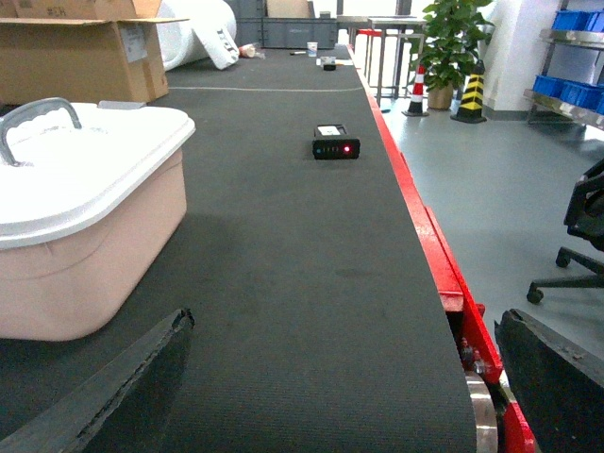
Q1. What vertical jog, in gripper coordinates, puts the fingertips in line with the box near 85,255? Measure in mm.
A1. 109 millimetres down.

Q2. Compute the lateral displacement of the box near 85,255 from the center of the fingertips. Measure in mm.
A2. 206 millimetres left.

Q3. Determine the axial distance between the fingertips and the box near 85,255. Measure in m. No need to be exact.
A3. 0.19 metres.

